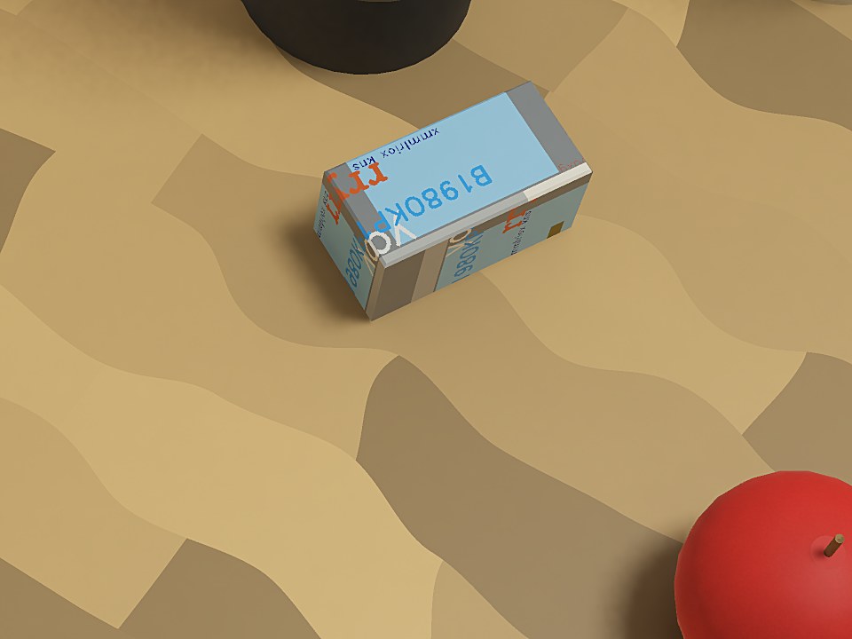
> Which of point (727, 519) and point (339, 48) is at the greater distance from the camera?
point (339, 48)
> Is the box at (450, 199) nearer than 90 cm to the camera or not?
yes
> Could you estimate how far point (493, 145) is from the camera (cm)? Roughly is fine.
approx. 67 cm
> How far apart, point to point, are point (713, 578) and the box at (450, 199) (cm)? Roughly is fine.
approx. 13 cm
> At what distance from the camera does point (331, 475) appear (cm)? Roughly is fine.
approx. 65 cm
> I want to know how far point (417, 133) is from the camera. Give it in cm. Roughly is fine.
approx. 67 cm
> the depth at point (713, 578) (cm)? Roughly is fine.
approx. 60 cm
